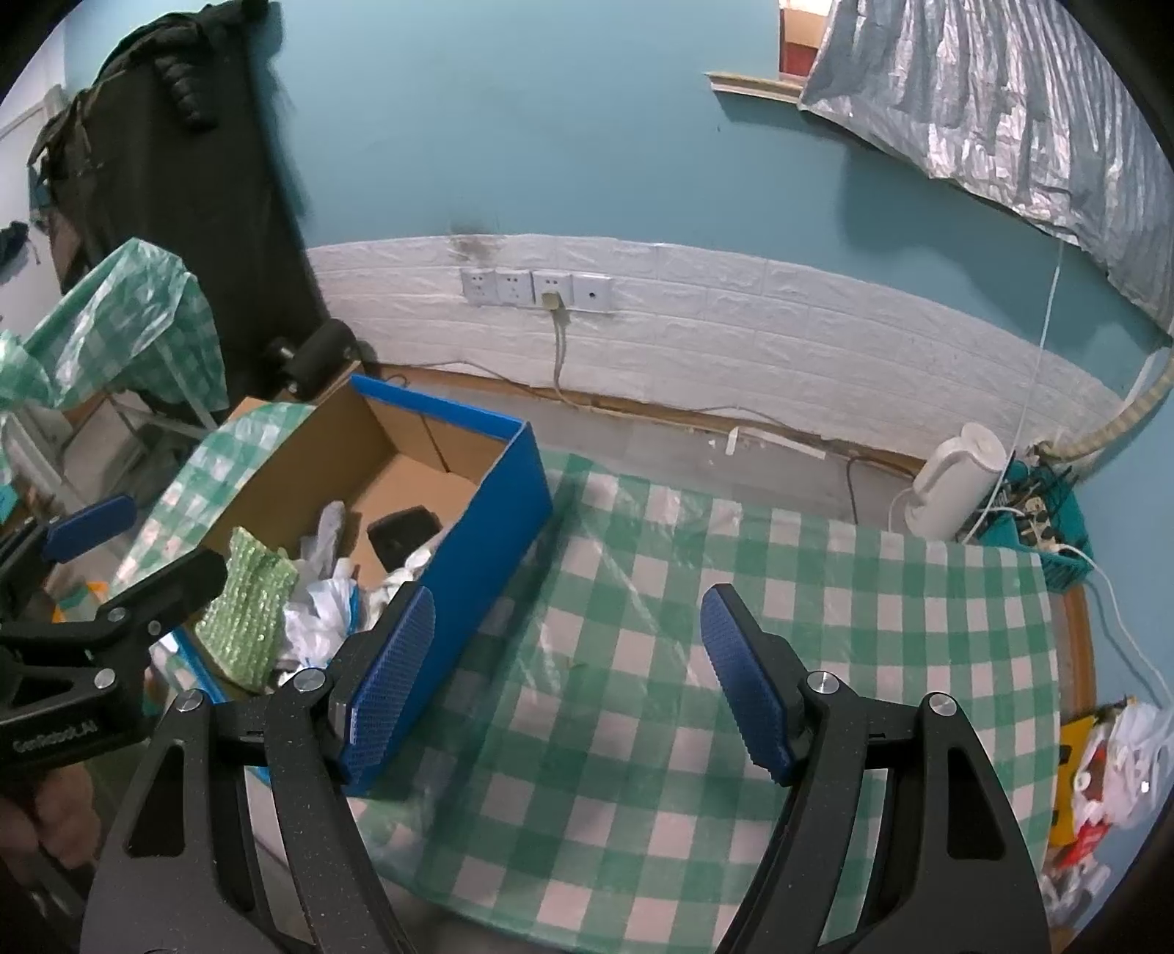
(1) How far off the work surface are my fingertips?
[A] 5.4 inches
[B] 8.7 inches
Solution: [B] 8.7 inches
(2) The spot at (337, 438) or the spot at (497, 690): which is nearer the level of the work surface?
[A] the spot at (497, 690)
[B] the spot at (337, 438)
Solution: [A] the spot at (497, 690)
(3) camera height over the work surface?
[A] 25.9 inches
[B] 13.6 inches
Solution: [B] 13.6 inches
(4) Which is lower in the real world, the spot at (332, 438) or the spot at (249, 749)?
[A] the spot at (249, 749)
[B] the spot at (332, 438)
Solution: [B] the spot at (332, 438)
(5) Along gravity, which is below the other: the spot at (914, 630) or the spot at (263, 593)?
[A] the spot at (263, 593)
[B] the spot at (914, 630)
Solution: [B] the spot at (914, 630)
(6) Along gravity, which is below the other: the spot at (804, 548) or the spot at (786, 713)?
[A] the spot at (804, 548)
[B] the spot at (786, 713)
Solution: [A] the spot at (804, 548)
